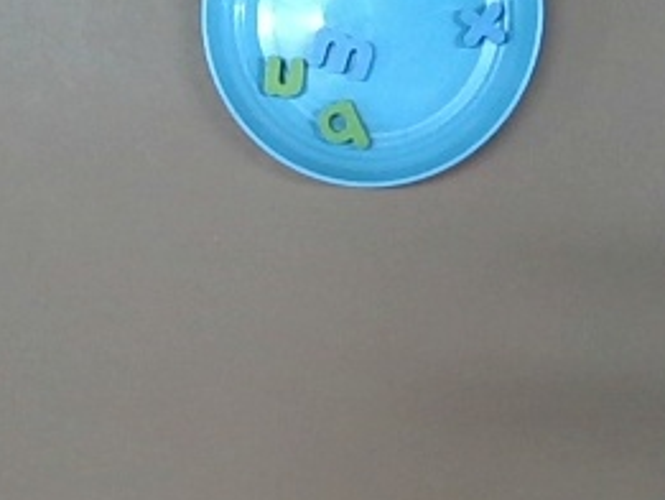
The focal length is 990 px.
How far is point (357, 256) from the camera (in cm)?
62.4
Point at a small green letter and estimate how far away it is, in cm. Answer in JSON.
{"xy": [337, 121], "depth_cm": 60.1}
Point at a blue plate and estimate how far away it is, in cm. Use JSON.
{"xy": [373, 14], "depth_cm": 59.4}
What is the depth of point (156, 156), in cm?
62.3
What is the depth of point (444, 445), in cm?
64.1
